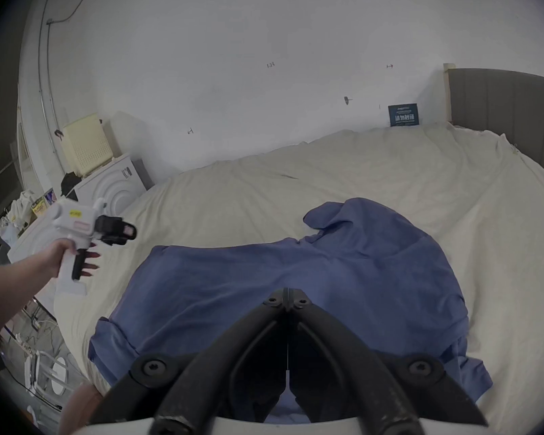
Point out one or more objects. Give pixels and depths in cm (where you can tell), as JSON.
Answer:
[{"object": "blue short-sleeved shirt", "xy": [306, 283], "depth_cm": 25.8}, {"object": "floor", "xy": [40, 346]}, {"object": "grey headboard", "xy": [510, 103]}, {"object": "small blue sign", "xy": [402, 115], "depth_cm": 76.3}, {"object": "cream bed sheet", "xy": [418, 170], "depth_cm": 38.8}]

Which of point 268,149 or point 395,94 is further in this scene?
point 268,149

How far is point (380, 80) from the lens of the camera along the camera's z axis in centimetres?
69.7

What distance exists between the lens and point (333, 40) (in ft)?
2.096

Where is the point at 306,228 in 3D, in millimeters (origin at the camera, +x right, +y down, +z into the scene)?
(67, 23, 368)

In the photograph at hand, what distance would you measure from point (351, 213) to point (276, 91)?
874mm

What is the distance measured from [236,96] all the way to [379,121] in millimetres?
804

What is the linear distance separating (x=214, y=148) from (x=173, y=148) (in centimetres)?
36.2

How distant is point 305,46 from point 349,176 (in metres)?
0.774

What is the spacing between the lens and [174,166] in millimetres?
1322

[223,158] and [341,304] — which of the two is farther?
[223,158]

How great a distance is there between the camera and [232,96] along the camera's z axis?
936mm

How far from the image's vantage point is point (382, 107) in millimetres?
779

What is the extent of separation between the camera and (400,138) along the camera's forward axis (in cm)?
59.4

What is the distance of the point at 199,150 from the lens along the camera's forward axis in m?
1.191

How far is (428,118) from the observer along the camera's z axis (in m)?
0.716

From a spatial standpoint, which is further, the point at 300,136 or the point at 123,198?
the point at 123,198

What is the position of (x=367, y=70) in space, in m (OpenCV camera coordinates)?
(0.463, -0.732, 0.688)
